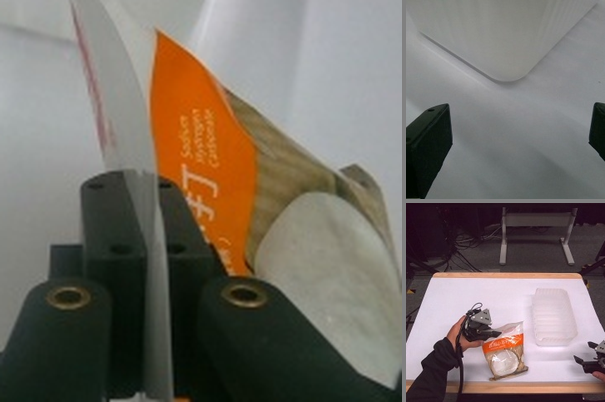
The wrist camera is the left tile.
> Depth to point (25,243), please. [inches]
8.4
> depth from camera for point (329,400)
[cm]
6.0
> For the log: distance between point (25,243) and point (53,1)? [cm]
10.8
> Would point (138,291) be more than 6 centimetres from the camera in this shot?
Yes.
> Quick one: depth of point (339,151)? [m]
0.271
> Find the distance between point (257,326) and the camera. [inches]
2.9
